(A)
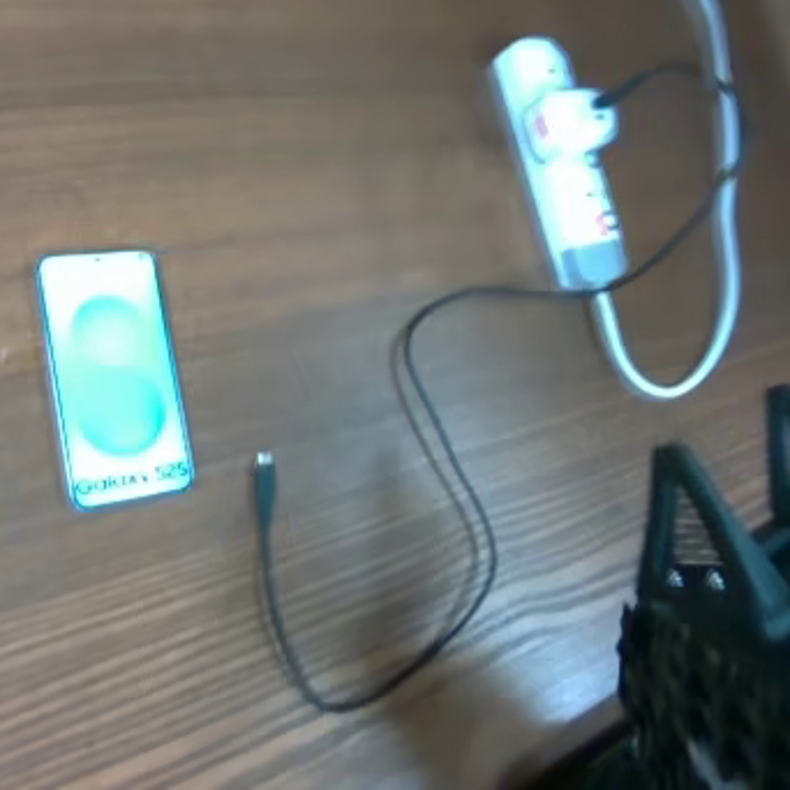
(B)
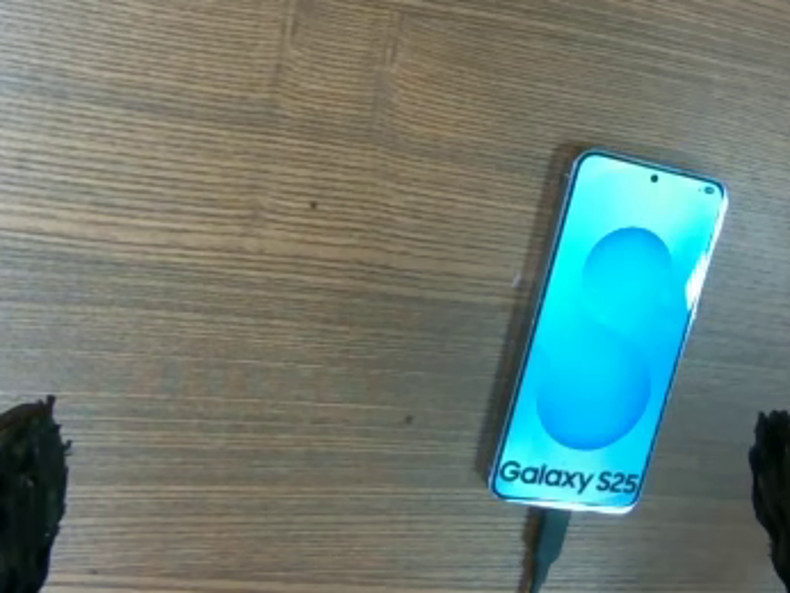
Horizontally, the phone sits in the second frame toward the right.
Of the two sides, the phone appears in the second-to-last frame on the left.
